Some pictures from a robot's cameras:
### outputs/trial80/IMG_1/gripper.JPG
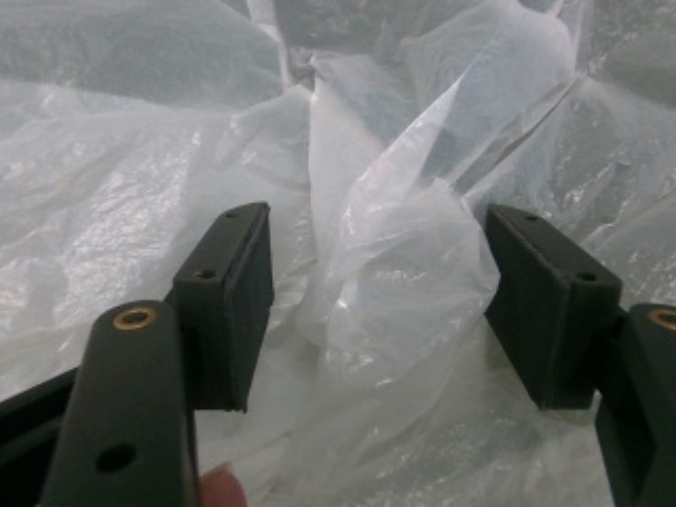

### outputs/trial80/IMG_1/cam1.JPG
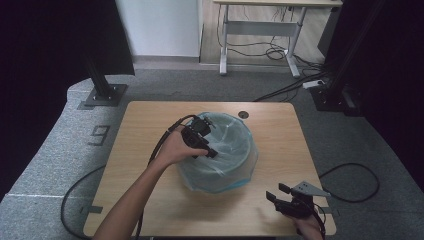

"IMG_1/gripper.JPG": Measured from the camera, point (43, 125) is 16.3 centimeters away.
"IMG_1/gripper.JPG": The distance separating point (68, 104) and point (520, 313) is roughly 16.6 centimeters.
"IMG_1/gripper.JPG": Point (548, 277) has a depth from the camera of 8.3 centimeters.
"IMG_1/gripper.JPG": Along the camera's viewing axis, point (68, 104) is 16.6 centimeters out.
